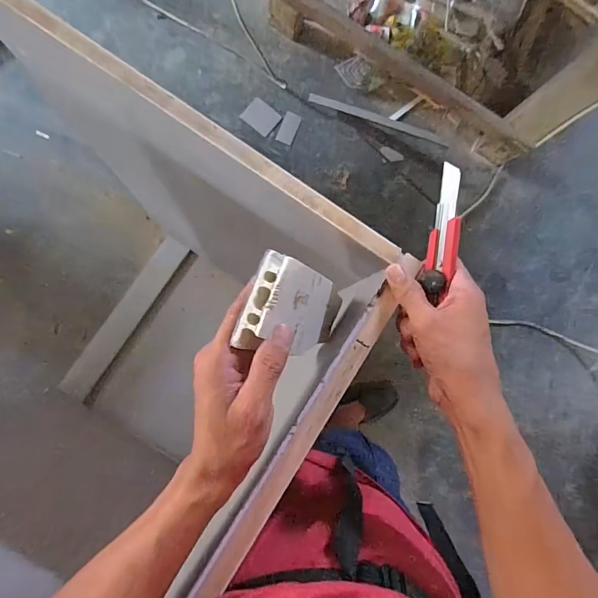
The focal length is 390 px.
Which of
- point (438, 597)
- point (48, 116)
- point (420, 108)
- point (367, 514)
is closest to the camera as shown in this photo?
point (438, 597)

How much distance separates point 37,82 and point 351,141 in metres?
1.00

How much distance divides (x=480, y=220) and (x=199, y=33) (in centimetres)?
119.2

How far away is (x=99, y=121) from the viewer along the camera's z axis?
126.5 cm

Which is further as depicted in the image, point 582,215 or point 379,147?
point 582,215

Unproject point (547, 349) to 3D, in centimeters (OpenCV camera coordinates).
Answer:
(88.2, 18.0, 139.5)

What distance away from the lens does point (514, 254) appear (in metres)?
1.43

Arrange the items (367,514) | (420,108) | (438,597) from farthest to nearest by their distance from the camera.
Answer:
(420,108) > (367,514) > (438,597)

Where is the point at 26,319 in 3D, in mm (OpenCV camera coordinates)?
(-862, 63, 1242)

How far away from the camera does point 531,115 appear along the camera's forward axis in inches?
46.52

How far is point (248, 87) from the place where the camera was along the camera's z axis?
133.8 centimetres

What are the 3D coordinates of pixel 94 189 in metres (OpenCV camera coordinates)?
(-0.687, -0.368, 1.320)

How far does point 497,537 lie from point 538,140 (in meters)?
1.29

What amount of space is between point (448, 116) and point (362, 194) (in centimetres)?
41.7

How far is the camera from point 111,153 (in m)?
1.30

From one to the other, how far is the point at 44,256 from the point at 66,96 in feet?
1.65

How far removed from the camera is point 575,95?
1040 millimetres

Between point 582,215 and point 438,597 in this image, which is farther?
point 582,215

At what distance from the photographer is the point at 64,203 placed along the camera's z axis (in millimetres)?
1301

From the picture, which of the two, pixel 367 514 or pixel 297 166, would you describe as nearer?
pixel 367 514

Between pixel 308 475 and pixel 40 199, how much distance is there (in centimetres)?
129.3

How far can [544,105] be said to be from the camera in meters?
1.13

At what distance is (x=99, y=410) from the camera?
1.23 m
